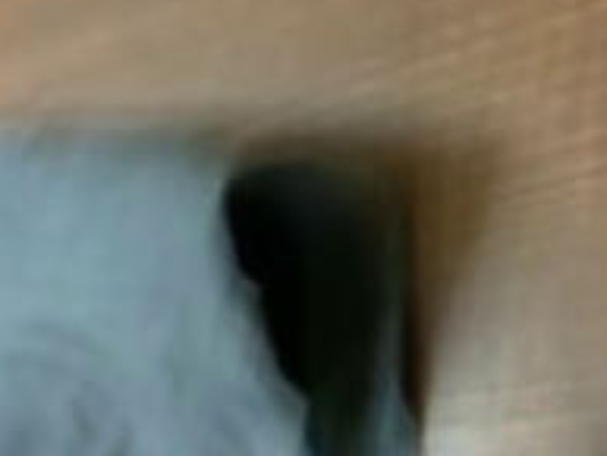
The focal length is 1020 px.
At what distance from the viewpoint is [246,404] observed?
0.728 feet

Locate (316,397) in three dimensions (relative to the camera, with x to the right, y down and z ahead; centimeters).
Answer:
(0.3, 3.4, 21.2)

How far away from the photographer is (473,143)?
0.196 m

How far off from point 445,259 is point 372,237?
17 millimetres

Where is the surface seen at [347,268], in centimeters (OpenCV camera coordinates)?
(0.9, 0.8, 21.0)

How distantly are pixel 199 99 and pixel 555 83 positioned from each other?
87mm

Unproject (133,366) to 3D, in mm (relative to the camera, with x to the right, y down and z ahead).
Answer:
(-38, 31, 241)

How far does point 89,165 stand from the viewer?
256 millimetres

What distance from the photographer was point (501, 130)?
0.192m

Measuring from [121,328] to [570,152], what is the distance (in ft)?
0.378

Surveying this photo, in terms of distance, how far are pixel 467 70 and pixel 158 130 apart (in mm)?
81

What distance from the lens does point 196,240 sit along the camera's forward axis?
0.233 metres

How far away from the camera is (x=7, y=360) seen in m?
0.266

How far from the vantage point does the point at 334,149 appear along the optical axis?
21.4 centimetres

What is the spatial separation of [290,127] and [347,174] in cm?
1.9

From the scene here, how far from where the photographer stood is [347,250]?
0.210 meters

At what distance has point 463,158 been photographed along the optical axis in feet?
0.644
